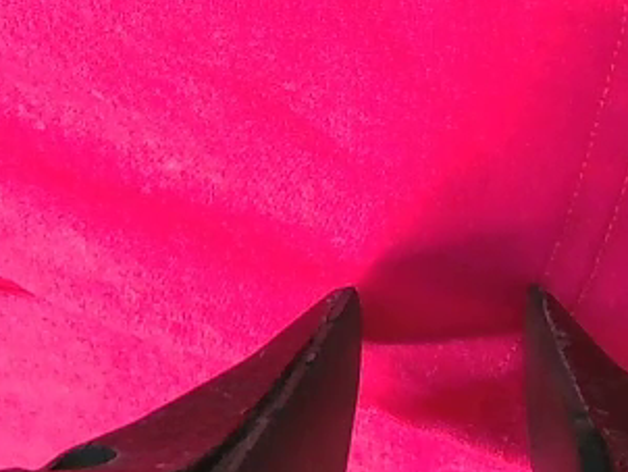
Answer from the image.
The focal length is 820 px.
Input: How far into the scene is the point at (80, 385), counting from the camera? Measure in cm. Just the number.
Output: 20.0
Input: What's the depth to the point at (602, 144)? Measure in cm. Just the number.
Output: 11.6
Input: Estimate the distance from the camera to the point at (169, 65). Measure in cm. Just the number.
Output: 13.5
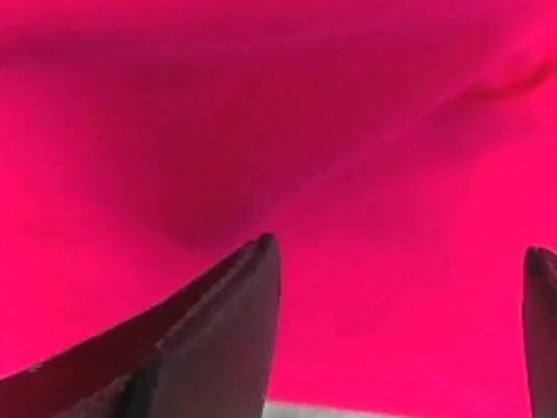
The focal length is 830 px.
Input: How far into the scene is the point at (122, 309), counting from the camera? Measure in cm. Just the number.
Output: 18.3
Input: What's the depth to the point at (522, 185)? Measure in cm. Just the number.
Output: 18.5
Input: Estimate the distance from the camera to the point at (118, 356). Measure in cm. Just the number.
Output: 9.8
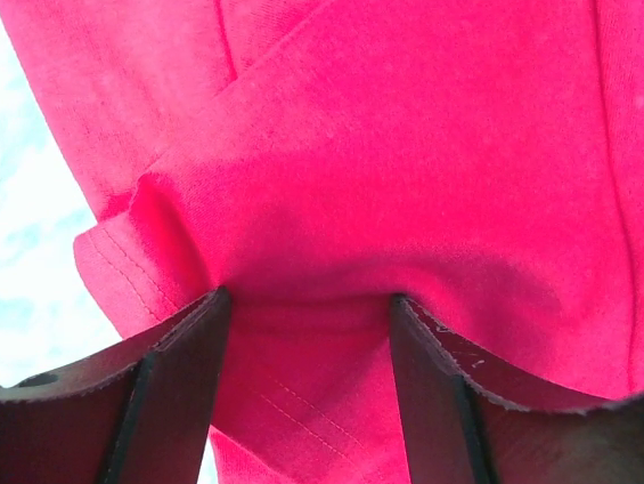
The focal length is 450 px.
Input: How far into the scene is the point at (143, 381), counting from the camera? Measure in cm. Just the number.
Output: 8.4
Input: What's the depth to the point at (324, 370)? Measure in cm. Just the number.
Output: 15.4
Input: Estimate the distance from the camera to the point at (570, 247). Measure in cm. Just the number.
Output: 14.0
